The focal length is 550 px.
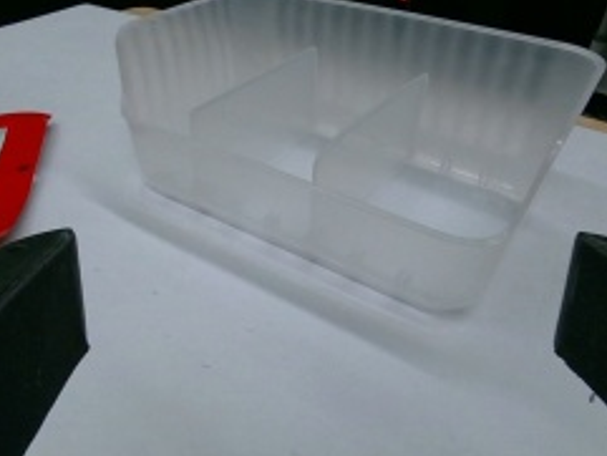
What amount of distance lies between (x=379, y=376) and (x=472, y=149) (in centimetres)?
17.5

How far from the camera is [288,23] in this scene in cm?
37.4

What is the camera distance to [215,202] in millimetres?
300

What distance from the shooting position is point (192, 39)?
0.346 metres

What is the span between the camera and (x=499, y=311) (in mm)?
264

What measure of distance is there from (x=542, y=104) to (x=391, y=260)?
14.0 cm

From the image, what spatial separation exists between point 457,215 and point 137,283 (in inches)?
7.25

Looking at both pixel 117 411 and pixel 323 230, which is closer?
pixel 117 411

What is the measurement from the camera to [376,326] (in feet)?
0.830

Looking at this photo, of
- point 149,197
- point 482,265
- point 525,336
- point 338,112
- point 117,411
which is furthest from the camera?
point 338,112

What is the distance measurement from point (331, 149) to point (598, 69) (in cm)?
13.6

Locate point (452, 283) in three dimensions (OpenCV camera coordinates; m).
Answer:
(0.064, 0.024, 0.239)

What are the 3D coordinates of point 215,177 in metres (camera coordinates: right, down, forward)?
(-0.047, -0.026, 0.287)

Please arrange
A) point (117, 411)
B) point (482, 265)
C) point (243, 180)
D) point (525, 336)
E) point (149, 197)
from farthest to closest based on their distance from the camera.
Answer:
point (149, 197)
point (243, 180)
point (525, 336)
point (482, 265)
point (117, 411)

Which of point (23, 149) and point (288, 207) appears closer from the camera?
point (288, 207)

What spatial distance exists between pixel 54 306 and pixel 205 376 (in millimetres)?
151

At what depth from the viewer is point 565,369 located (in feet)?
0.784

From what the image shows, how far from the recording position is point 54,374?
82mm

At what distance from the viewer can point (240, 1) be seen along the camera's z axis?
1.205 feet

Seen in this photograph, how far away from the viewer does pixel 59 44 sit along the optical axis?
1.757ft

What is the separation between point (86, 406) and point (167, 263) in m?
0.089

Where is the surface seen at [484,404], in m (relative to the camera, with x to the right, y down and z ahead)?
(0.072, 0.071, 0.223)

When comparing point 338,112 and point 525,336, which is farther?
point 338,112
